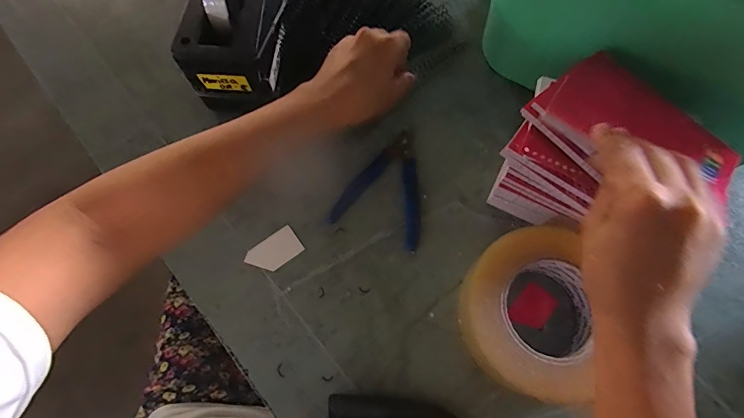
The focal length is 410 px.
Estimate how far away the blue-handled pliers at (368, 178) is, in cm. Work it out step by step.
Edge pixels: (407, 130), (408, 250)
Actual span parallel to the image plane ~ 11.5 cm
Span in the image = sqrt((408 - 407)**2 + (250 - 130)**2) = 120 px
Distance = focal length * actual span / span in the image = 410 * 11.5 / 120 = 39.3 cm
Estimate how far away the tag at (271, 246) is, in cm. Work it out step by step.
Edge pixels: (245, 262), (292, 229)
Actual span parallel to the image plane ~ 5.4 cm
Span in the image = sqrt((292 - 245)**2 + (262 - 229)**2) = 57 px
Distance = focal length * actual span / span in the image = 410 * 5.4 / 57 = 38.8 cm
